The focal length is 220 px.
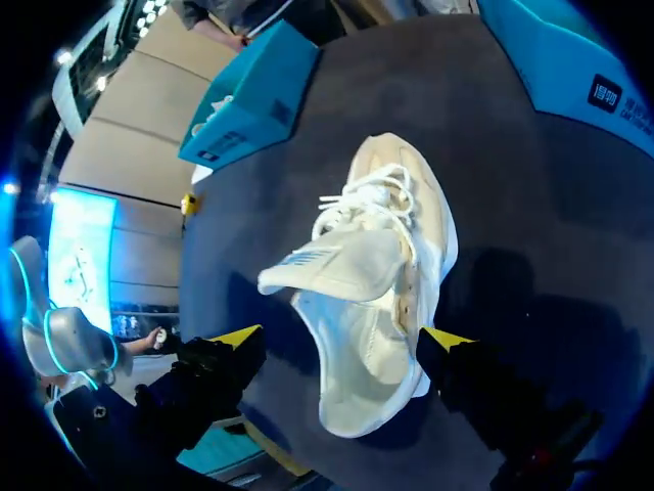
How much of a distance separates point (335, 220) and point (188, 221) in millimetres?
765

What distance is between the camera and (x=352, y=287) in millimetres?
85

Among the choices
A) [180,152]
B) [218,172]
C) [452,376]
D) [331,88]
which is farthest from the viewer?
[218,172]

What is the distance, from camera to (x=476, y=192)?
19.0cm

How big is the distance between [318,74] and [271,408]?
70.5 centimetres

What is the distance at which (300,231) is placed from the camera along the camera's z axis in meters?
0.32

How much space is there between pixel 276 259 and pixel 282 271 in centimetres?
25.8

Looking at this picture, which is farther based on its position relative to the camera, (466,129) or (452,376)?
(466,129)

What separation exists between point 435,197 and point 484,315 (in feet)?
0.42

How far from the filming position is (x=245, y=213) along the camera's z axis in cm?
41.2

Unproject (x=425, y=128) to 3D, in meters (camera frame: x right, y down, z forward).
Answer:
(0.106, -0.155, 0.224)

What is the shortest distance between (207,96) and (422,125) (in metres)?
0.67

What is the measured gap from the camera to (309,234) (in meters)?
0.31

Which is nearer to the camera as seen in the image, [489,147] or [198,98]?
[489,147]

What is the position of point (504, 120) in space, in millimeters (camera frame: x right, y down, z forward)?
(197, -159, 167)

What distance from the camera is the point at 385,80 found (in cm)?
26.0

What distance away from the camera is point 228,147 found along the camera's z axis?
40.3cm

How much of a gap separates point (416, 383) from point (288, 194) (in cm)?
31.9

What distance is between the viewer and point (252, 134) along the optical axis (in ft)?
1.14

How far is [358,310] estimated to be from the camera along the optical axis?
193 mm

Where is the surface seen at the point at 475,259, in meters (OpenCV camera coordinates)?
(0.135, 0.008, 0.187)

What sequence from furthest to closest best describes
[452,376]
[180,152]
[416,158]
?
1. [180,152]
2. [416,158]
3. [452,376]

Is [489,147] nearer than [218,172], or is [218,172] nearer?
[489,147]
